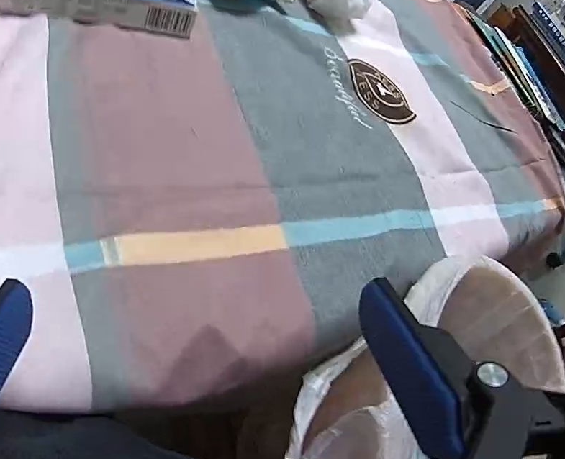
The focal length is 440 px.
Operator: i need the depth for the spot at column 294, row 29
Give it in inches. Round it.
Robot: 14
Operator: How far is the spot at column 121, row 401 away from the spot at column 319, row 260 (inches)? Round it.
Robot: 5
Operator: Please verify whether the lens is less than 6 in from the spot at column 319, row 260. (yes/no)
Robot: No.
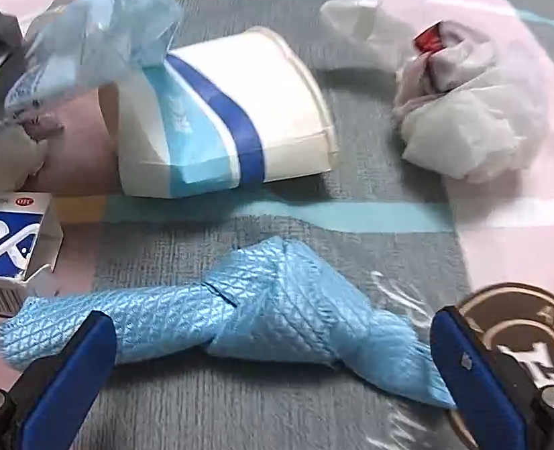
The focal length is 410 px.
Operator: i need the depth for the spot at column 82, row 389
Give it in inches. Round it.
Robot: 3
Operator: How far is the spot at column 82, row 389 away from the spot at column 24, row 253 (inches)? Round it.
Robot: 3
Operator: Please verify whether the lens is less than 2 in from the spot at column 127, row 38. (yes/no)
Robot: No.
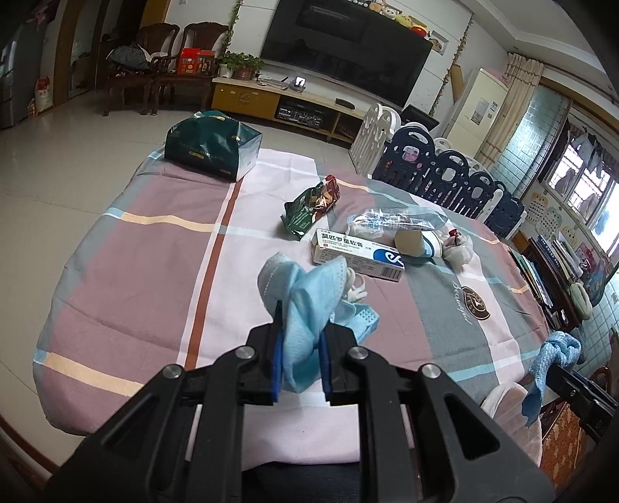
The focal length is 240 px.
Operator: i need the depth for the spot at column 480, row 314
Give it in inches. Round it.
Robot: 13
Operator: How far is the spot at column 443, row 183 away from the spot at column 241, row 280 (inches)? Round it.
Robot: 71
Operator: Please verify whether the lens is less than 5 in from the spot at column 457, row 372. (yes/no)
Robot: No.
